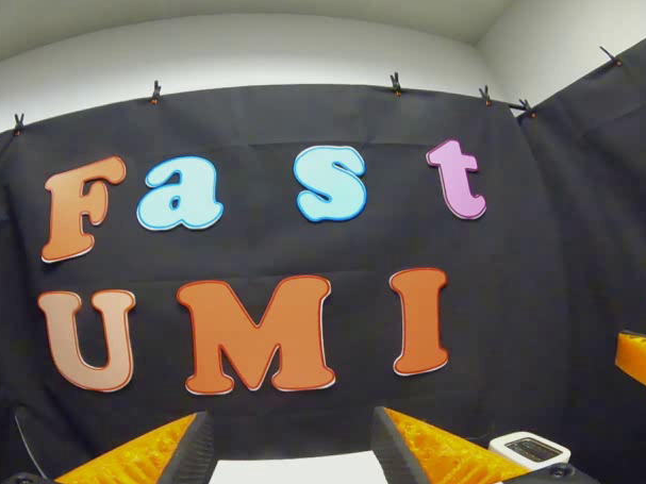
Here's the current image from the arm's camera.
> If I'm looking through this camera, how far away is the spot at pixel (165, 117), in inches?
34.9
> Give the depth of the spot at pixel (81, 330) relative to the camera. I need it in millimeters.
671
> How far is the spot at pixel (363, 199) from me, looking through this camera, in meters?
0.870
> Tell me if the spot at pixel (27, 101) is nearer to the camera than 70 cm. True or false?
False
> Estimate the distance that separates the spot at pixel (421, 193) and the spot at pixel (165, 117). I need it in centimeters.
78.6
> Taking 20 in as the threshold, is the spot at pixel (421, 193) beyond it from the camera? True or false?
True
